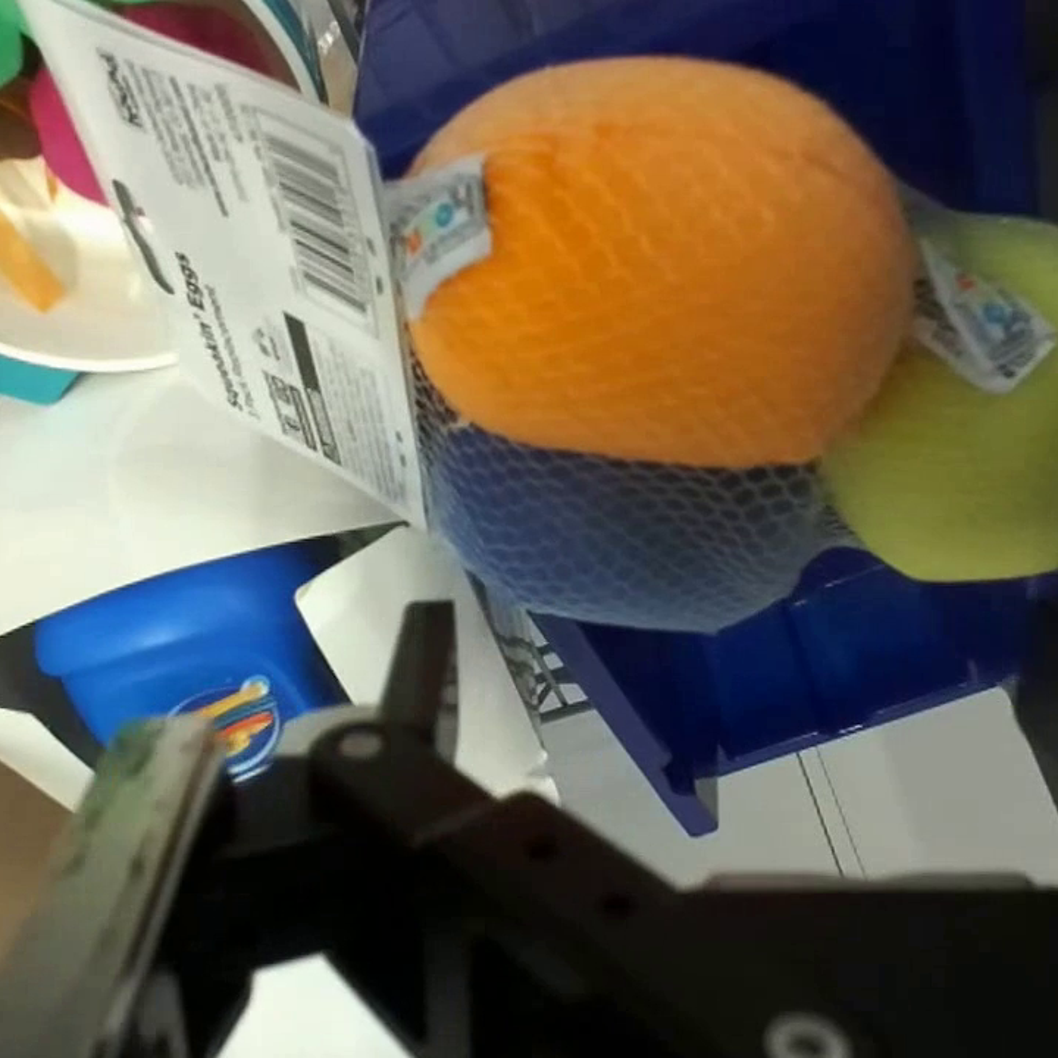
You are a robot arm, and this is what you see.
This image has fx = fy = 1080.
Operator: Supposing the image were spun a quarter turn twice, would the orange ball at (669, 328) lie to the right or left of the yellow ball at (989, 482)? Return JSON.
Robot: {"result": "right"}
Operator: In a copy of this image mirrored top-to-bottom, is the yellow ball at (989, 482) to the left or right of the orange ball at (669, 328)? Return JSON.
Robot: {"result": "right"}
